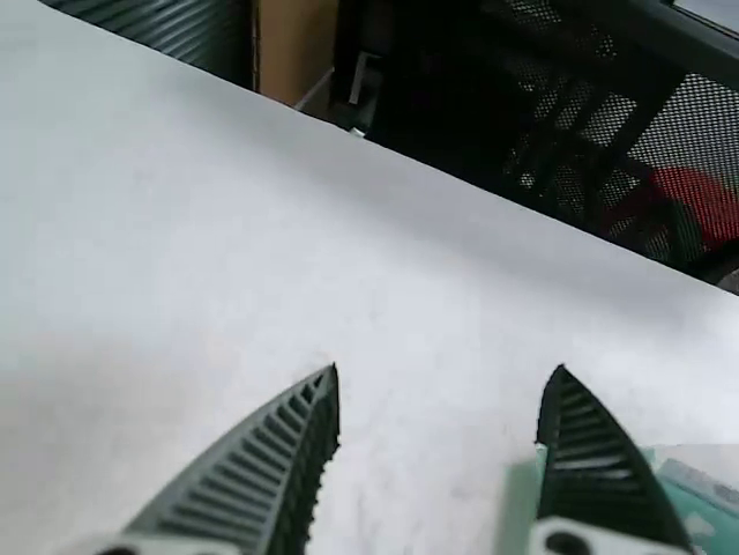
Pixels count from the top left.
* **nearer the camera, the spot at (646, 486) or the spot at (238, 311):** The spot at (646, 486)
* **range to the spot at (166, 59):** 46.5 centimeters
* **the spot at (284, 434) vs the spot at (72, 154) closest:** The spot at (284, 434)
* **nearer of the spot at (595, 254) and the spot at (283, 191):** The spot at (283, 191)
